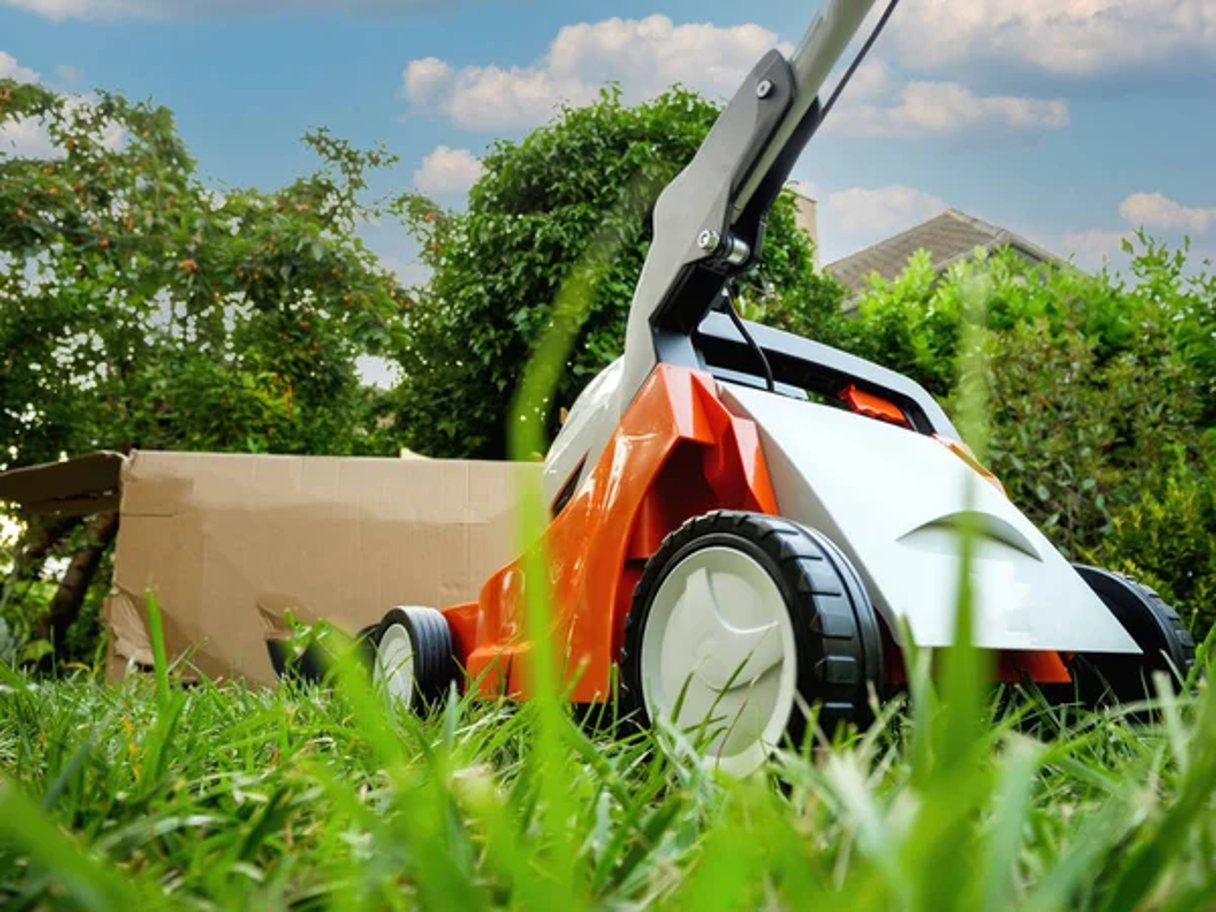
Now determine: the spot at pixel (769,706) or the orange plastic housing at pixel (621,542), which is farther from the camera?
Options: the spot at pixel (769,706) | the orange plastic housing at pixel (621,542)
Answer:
the orange plastic housing at pixel (621,542)
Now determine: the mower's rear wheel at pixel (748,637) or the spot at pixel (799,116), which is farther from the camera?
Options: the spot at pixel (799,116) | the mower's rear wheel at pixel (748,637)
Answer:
the spot at pixel (799,116)
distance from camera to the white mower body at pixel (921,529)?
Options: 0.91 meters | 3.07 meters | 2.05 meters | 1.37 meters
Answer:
1.37 meters
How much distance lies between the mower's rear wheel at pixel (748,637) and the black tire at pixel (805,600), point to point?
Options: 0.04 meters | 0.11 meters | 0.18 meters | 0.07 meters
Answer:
0.07 meters
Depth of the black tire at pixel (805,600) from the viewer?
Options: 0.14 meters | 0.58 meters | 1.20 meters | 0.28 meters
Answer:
1.20 meters
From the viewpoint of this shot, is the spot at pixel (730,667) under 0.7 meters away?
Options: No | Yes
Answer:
No
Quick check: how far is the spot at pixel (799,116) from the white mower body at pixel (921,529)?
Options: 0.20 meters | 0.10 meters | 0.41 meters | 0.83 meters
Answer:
0.41 meters
